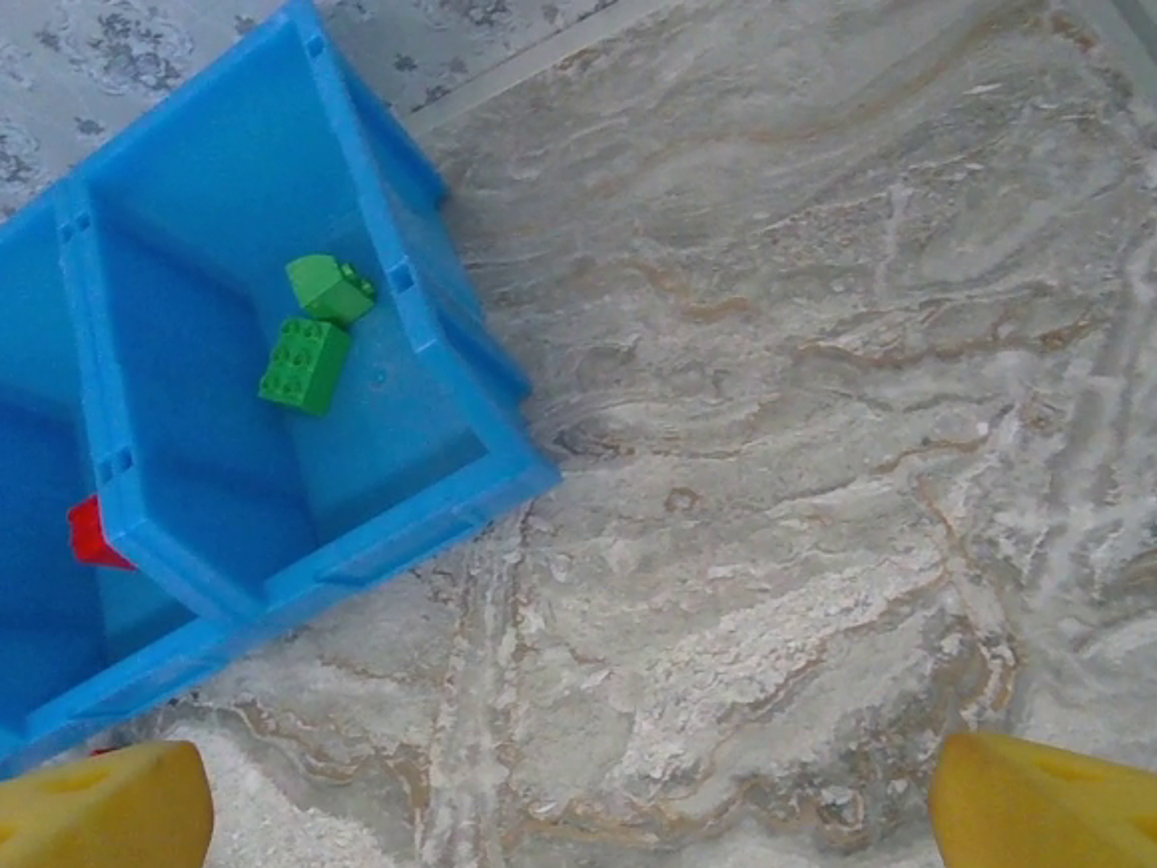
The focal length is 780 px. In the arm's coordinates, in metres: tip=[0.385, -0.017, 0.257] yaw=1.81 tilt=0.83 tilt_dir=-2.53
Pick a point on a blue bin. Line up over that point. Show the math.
Blue bin: pixel (96, 340)
Spot straight below the gripper: (794, 745)
Gap right in the picture ~ -0.269 m
Gap up in the picture ~ 0.174 m
Picture right, in the arm's axes = (cos(yaw), sin(yaw)) = (cos(1.81), sin(1.81)) = (-0.237, 0.972)
Picture up, in the arm's axes = (-sin(yaw), cos(yaw)) = (-0.972, -0.237)
Move = gap right * picture right + gap up * picture up = -0.269 * (-0.237, 0.972) + 0.174 * (-0.972, -0.237) = (-0.105, -0.303) m
Goal = tip + move = (0.385, -0.017) + (-0.105, -0.303) = (0.280, -0.320) m
Length of the move = sqrt((-0.105)**2 + (-0.303)**2) = 0.321 m
Lined up already (within 0.02 m)? 0.321 >= 0.02, so no
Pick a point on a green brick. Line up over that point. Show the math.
Green brick: pixel (310, 354)
Spot straight below the gripper: (794, 745)
Gap right in the picture ~ -0.225 m
Gap up in the picture ~ 0.199 m
Picture right, in the arm's axes = (cos(yaw), sin(yaw)) = (cos(1.81), sin(1.81)) = (-0.237, 0.972)
Picture up, in the arm's axes = (-sin(yaw), cos(yaw)) = (-0.972, -0.237)
Move = gap right * picture right + gap up * picture up = -0.225 * (-0.237, 0.972) + 0.199 * (-0.972, -0.237) = (-0.140, -0.266) m
Goal = tip + move = (0.385, -0.017) + (-0.140, -0.266) = (0.245, -0.283) m
Length of the move = sqrt((-0.140)**2 + (-0.266)**2) = 0.301 m
Lined up already (within 0.02 m)? 0.301 >= 0.02, so no
